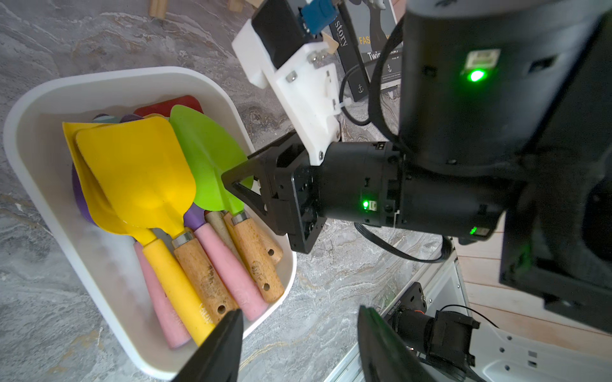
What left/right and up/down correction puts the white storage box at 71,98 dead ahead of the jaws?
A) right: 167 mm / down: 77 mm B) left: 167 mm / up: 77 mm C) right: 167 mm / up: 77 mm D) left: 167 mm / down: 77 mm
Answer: B
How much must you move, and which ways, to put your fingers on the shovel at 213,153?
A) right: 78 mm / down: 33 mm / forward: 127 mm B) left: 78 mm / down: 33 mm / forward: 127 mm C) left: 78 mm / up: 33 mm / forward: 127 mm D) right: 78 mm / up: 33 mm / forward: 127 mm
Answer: C
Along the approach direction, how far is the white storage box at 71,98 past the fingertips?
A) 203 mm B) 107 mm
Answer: B
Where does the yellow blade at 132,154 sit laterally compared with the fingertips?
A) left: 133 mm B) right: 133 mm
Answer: A
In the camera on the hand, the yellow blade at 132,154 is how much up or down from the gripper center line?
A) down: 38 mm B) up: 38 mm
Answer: B
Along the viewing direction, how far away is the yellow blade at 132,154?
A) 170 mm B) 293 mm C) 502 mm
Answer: A
